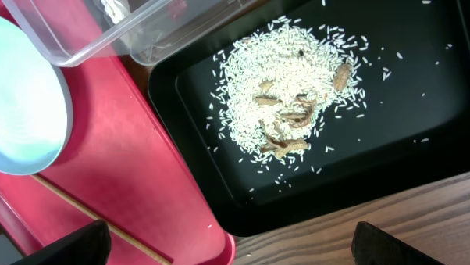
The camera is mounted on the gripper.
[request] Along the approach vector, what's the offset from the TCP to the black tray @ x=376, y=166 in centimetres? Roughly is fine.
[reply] 14
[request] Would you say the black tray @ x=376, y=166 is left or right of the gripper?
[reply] right
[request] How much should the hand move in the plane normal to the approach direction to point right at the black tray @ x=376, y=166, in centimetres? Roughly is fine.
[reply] 14 to the right, 5 down
